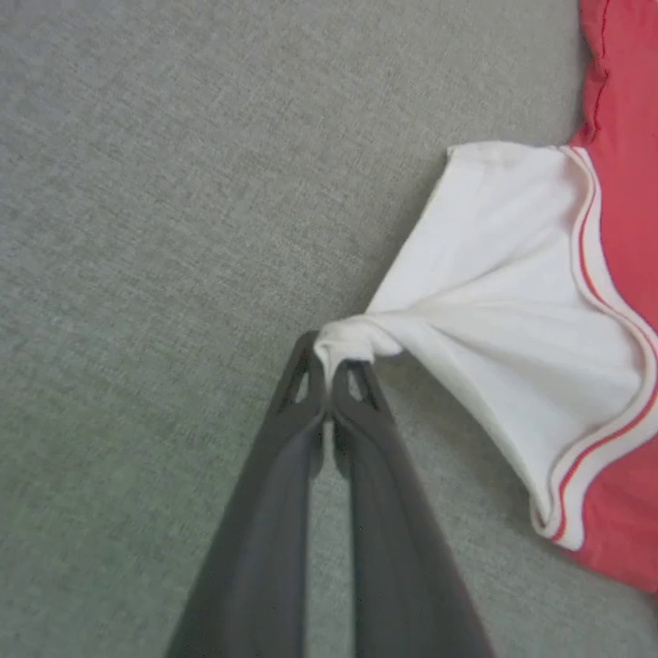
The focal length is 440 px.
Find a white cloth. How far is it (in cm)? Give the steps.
Pixel: (480, 304)
Opposite edges: (409, 236), (633, 396)
Apparent span = √((633 − 409)² + (396 − 236)²) = 275 px
Actual span ≈ 8.9 cm
Depth = focal length × actual span ÷ apparent span = 440 × 8.9 ÷ 275 = 14.2 cm
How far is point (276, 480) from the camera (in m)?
0.066
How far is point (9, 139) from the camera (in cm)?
11.4
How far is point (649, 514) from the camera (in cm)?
14.8
